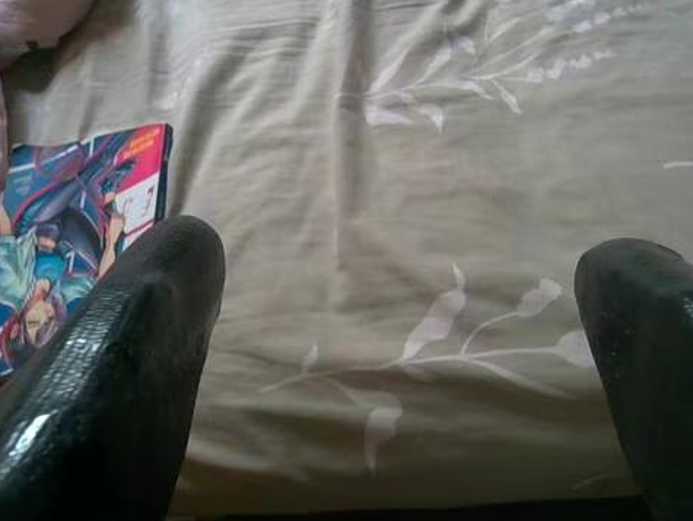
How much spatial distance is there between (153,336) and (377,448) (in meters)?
0.335

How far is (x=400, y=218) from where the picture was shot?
414mm

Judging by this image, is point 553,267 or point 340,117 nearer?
point 553,267

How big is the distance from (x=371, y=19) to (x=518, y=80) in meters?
0.144

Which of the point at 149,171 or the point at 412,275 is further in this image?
the point at 149,171

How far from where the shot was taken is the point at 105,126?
530 millimetres

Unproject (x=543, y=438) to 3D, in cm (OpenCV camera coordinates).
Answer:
(12.1, 11.0, 36.4)

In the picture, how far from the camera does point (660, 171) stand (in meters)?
0.375

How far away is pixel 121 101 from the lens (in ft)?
1.759

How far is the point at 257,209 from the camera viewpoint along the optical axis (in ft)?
1.475

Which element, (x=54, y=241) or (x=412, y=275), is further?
(x=54, y=241)

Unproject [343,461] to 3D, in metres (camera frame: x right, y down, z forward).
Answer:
(-0.002, 0.132, 0.391)

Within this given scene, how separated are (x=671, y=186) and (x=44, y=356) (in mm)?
394

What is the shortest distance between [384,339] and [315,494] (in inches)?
4.63

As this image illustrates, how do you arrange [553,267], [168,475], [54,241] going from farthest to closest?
[54,241], [553,267], [168,475]

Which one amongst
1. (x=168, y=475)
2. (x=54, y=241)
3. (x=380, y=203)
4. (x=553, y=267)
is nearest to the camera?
(x=168, y=475)

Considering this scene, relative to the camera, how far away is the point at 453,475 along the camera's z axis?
0.389m

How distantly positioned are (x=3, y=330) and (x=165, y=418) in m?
0.449

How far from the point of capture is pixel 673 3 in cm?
42.6

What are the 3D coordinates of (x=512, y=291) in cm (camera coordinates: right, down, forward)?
(10.6, 1.9, 37.2)

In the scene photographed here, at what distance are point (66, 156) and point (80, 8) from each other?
0.580ft

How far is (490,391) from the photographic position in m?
0.362

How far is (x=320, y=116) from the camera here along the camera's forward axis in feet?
1.538
